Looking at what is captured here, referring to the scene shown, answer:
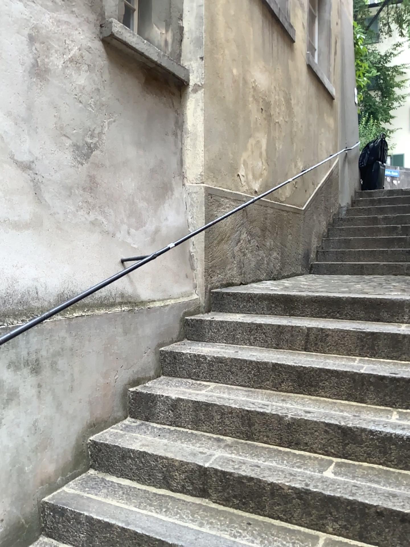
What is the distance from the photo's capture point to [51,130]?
7.45ft

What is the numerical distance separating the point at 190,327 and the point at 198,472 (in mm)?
1149

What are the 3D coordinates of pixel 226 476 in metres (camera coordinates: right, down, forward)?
(0.09, 0.88, 1.91)

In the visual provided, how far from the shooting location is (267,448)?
2070mm

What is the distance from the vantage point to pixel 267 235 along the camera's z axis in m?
4.25

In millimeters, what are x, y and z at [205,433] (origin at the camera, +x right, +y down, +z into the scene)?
(4, 832, 2273)

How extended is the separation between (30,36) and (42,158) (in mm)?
586

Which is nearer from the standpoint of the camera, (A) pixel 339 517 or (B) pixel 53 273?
(A) pixel 339 517

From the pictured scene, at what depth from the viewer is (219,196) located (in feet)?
11.6

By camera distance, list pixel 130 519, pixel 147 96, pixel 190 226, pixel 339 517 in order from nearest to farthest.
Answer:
pixel 339 517 < pixel 130 519 < pixel 147 96 < pixel 190 226

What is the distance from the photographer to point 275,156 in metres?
4.53

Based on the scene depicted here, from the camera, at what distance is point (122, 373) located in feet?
8.12

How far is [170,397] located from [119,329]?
1.51 feet

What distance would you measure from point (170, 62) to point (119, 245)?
56.9 inches

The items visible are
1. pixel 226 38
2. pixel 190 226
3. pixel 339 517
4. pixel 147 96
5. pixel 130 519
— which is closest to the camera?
pixel 339 517

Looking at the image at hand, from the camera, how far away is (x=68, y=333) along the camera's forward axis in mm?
2152

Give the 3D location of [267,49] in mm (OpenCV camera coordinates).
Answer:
(605, -2103, 4371)

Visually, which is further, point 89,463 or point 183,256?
point 183,256

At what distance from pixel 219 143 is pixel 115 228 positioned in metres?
1.33

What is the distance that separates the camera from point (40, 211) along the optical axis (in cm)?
217

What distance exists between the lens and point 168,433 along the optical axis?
2268 mm

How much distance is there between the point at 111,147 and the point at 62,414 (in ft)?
4.90

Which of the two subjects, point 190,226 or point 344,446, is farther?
point 190,226
